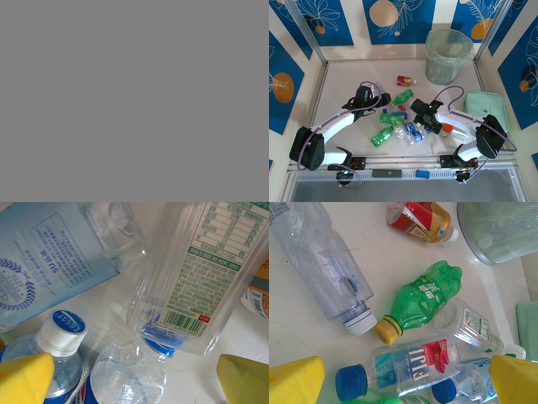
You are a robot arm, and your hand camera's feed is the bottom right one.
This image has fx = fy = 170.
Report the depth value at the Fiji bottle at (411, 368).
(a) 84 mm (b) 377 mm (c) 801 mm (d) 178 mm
d
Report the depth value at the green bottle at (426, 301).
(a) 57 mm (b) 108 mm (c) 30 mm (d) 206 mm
d
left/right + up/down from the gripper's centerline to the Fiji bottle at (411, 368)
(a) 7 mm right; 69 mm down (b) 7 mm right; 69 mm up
a
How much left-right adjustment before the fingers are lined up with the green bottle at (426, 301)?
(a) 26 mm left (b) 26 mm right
b
